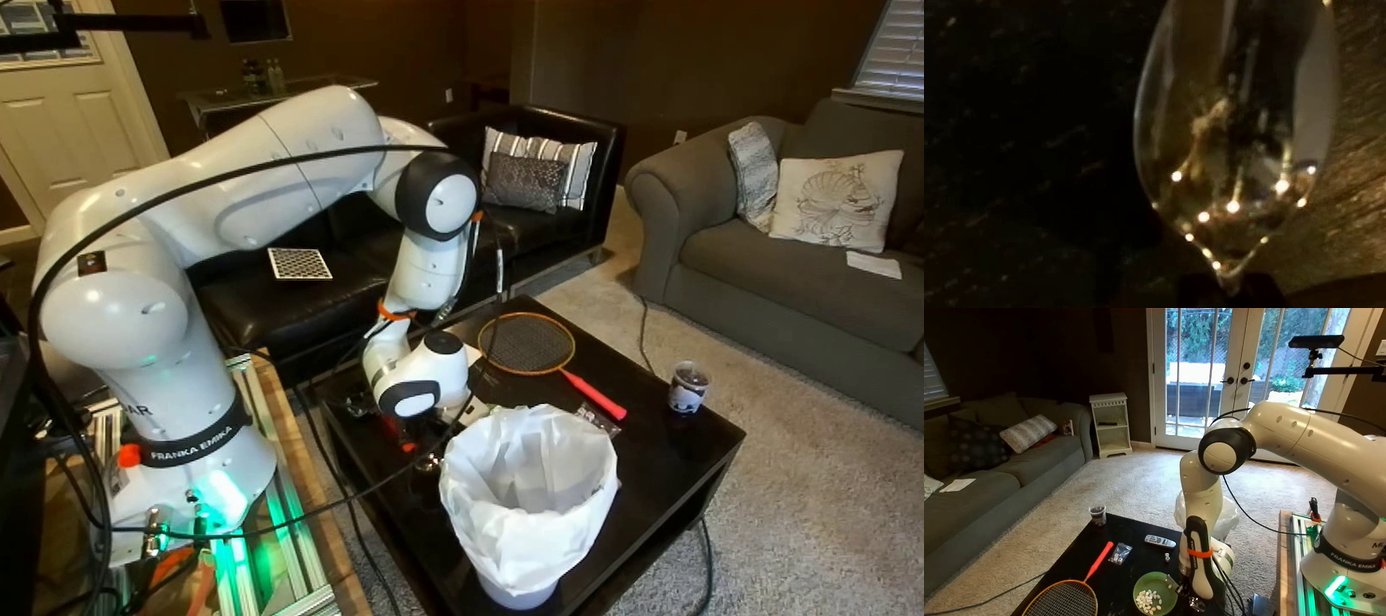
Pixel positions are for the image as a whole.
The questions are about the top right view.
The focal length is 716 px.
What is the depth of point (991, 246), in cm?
20.8
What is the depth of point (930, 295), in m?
0.212
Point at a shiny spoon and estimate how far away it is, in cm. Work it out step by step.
Position in the image: (1238, 88)
Opposite edges: (1140, 81), (1334, 121)
Size in the image = √((1334 − 1140)² + (121 − 81)²) = 198 px
True size ≈ 4.2 cm
Distance from the camera = focal length × true size ÷ size in the image = 716 × 4.2 ÷ 198 = 15.2 cm
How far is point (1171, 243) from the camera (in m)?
0.210
